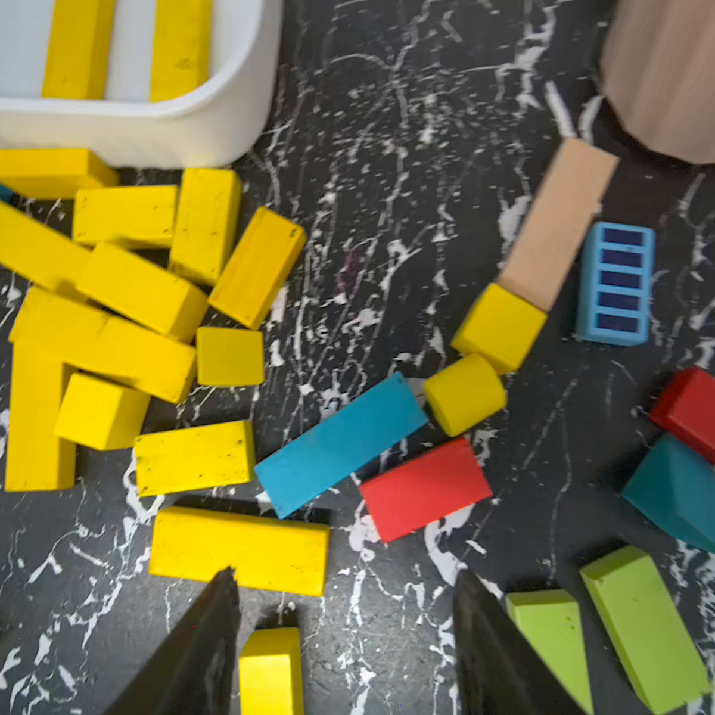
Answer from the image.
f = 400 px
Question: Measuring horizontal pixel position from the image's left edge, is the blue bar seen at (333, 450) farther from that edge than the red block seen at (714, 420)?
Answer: No.

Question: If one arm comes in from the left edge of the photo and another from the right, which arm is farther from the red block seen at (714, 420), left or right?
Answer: Left.

